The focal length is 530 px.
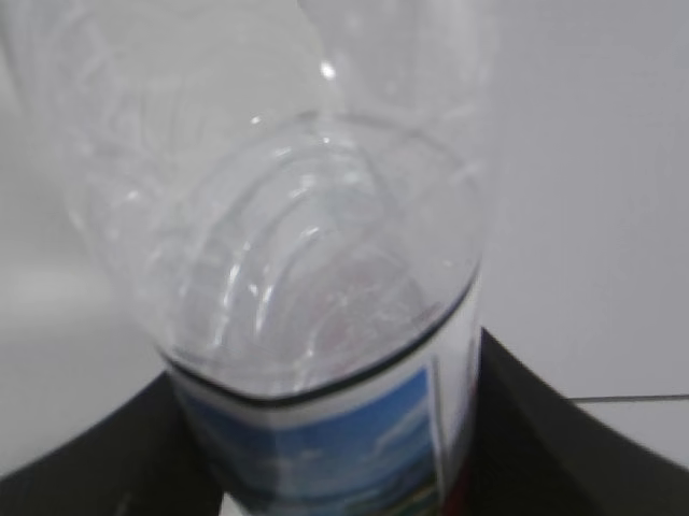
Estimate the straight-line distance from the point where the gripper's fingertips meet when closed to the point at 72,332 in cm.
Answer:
15.3

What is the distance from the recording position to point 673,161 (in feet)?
0.986

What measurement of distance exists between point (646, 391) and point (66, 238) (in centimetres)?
31.8

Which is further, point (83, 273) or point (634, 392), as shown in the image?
point (634, 392)

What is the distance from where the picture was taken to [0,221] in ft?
0.675

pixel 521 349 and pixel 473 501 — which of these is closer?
pixel 473 501

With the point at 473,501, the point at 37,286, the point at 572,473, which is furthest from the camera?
the point at 37,286

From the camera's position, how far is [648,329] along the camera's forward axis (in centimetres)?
31.0

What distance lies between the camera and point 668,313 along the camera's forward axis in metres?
0.305

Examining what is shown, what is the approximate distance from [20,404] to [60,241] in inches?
2.61

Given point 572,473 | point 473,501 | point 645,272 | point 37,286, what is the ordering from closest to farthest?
1. point 572,473
2. point 473,501
3. point 37,286
4. point 645,272

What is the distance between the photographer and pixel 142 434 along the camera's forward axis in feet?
0.243

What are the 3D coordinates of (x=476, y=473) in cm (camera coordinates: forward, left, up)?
(9.6, -2.3, -4.2)

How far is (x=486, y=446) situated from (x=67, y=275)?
0.196m

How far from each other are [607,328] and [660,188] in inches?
3.42

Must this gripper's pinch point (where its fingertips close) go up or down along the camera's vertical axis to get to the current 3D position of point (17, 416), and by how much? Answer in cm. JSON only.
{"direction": "down", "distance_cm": 4.1}

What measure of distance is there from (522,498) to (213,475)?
0.172 ft

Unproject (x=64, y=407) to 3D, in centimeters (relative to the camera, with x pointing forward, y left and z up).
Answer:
(21.4, 11.3, -6.8)

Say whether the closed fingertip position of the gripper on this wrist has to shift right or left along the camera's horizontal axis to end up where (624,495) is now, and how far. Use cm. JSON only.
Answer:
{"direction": "right", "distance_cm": 3.1}

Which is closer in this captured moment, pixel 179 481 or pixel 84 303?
pixel 179 481

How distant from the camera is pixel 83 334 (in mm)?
226

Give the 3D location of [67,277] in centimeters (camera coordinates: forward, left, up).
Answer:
(22.4, 11.8, -1.7)

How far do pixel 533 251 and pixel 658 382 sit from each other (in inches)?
3.97

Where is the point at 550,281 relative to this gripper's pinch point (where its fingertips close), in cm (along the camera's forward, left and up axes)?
(20.5, -12.6, -0.1)

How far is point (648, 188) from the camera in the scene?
30.5cm

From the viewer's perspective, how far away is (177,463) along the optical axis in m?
0.076

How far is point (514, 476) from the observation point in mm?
75
